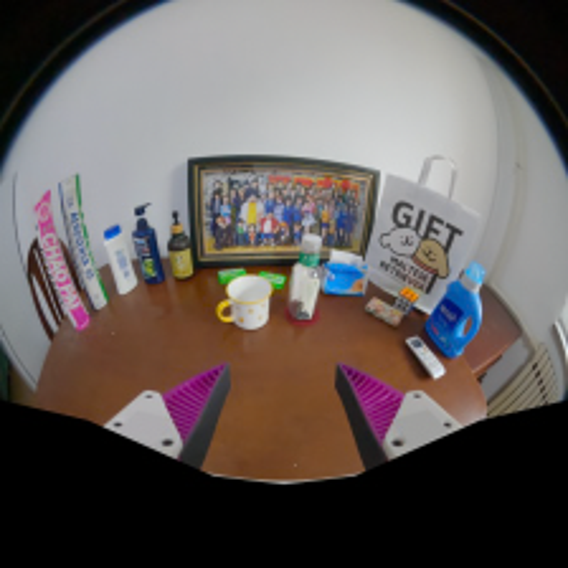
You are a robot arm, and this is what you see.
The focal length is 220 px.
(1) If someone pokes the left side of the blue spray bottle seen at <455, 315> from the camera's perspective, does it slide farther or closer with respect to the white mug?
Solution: farther
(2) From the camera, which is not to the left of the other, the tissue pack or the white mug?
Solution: the tissue pack
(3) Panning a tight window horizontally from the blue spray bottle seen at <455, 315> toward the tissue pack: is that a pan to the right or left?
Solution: left
